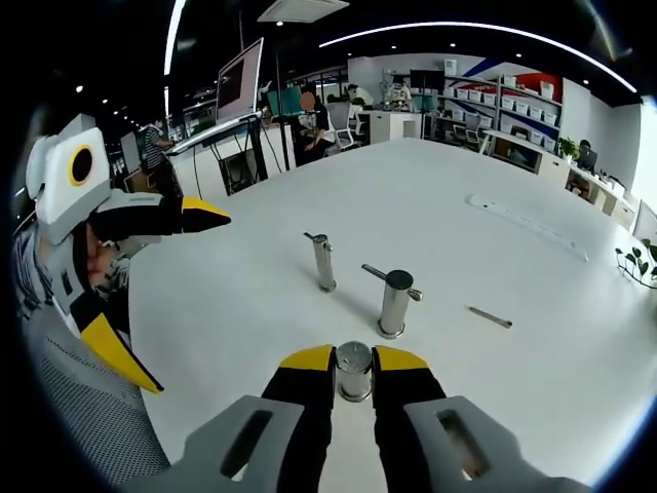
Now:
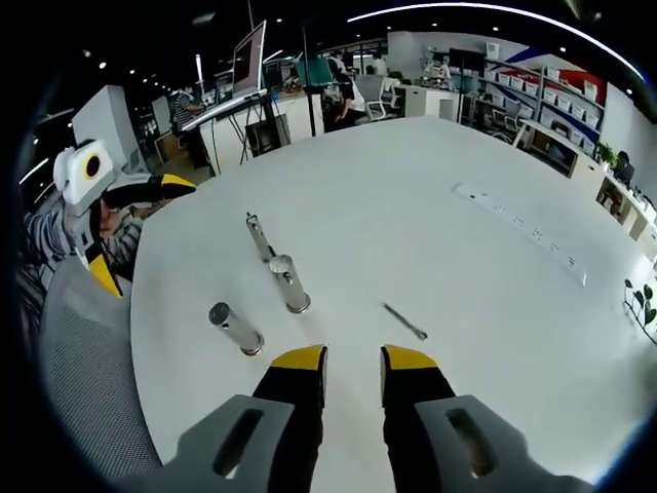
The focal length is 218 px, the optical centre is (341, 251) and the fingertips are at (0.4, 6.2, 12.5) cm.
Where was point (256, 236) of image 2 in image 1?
[321, 259]
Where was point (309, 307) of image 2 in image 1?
[404, 330]
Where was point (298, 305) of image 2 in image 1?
[392, 330]
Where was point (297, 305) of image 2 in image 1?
[391, 330]
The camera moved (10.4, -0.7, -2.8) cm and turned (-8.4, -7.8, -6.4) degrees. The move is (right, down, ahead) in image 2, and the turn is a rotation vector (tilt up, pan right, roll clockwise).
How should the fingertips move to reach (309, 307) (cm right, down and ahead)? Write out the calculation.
In image 1: (404, 330)
Lens distortion: small
Corrected for the turn = (404, 330) rotated by (8.4, 7.8, 6.4) degrees = (426, 306)
Shift in x = 426 - 309 = 117 px
Pixels from centre = 426 - 341 = 85 px
Depth = (focal length * move right - pixels from centre * move ahead) / shift = (218 * 10.4 - 85 * (-2.8)) / 117 = (2267.2 - (-238)) / 117 = 2505.2 / 117 = 21.4 cm
Right of the camera: about -3.3 cm
Down from the camera: about 5.7 cm
From the fingertips = (right, down, depth) - fingertips = (-3.3, 5.7, 21.4) - (0.4, 6.2, 12.5) = (-3.7, -0.5, 8.9) cm
Between the fingers? no
